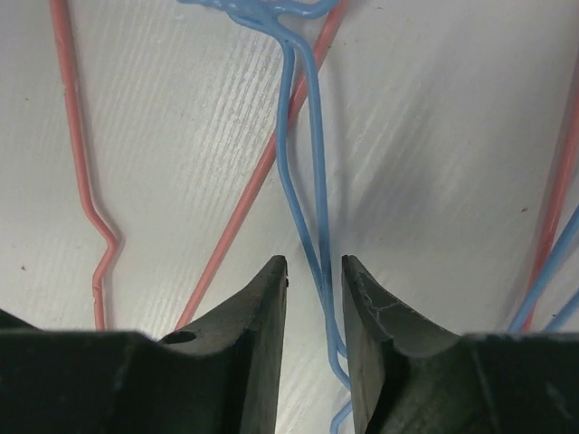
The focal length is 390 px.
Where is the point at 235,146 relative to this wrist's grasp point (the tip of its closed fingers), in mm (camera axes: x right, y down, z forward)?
(-30, -45, 5)

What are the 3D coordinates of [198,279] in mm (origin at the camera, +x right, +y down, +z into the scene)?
(-41, 29, 180)

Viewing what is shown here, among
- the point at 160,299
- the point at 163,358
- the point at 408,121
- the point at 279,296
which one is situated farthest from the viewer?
the point at 160,299

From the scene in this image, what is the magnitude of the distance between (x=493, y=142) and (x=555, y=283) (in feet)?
0.20

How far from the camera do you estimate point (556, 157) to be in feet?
0.42

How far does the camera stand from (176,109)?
0.509ft

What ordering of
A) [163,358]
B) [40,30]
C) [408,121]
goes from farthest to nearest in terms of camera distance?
[40,30]
[408,121]
[163,358]

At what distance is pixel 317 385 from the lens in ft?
0.61

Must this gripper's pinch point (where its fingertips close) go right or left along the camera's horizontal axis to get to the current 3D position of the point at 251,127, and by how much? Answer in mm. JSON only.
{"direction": "left", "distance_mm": 23}

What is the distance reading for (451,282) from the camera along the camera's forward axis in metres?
0.15

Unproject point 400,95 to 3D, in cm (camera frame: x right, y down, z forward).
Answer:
(3.9, -4.2, 13.4)

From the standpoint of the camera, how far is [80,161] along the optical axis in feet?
0.57

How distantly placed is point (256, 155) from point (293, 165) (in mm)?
15

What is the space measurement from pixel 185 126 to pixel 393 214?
0.09 metres

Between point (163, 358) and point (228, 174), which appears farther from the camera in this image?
point (228, 174)

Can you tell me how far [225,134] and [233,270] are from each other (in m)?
0.06

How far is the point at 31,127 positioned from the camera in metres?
0.17

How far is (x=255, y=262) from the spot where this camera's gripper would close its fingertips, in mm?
32

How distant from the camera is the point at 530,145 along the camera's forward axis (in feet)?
0.42

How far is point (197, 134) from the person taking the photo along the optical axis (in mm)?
157

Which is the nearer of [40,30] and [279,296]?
[279,296]

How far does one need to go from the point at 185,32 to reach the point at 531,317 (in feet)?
0.57

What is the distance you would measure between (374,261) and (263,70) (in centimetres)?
8.5

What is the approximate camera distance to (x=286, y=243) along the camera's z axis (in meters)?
0.16

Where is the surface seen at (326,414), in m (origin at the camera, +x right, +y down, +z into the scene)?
(0.018, 0.098, 0.191)

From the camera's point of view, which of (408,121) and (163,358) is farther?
(408,121)

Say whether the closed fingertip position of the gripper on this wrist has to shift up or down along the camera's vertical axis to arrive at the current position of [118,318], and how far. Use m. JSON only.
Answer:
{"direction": "down", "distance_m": 0.033}
